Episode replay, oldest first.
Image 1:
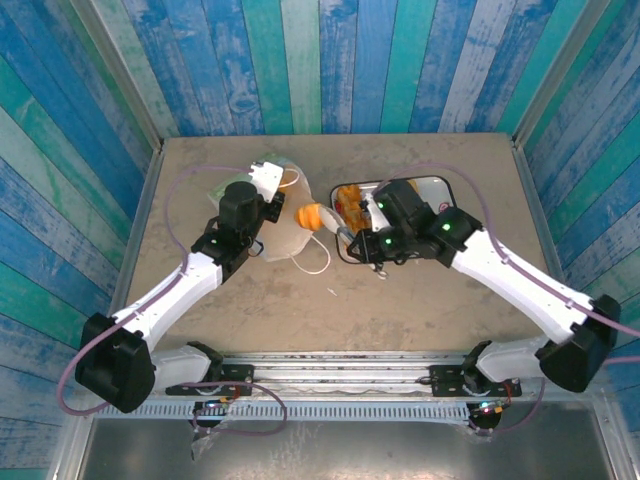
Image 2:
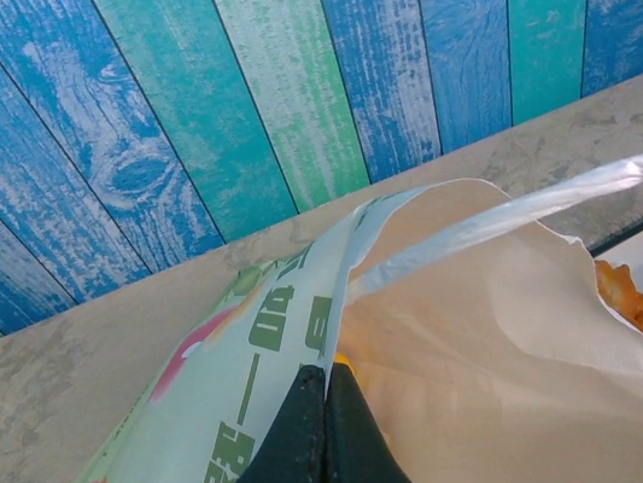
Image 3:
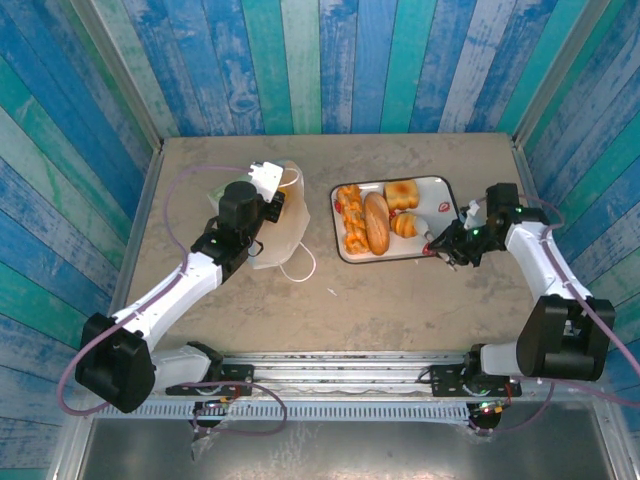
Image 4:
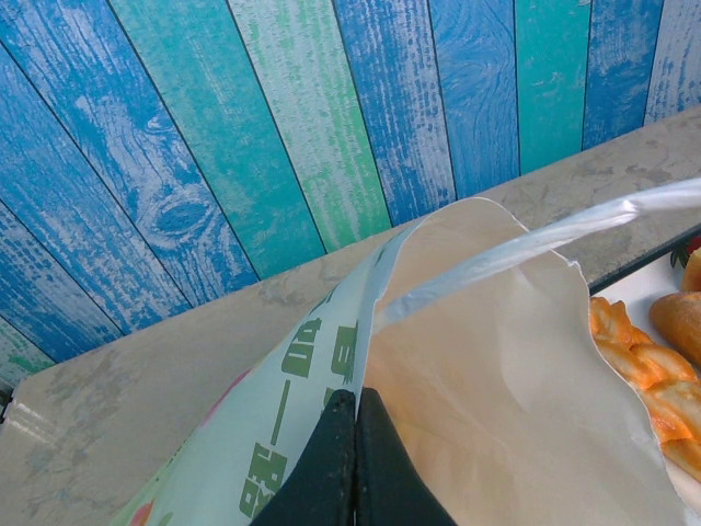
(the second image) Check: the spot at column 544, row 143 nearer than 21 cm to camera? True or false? false
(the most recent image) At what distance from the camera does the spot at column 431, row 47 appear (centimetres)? 45.8
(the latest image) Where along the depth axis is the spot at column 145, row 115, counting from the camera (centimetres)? 42.1
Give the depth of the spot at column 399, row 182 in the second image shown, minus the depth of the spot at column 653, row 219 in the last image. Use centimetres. 9.4
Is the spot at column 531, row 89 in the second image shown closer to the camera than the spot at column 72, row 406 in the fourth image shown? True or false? false
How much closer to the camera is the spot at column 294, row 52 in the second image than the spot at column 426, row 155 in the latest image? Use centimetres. 7.1
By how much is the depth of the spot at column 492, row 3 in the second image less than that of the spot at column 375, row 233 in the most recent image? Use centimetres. 9.5
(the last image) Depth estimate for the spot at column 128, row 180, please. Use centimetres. 45.1
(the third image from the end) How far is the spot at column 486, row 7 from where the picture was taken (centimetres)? 48.0
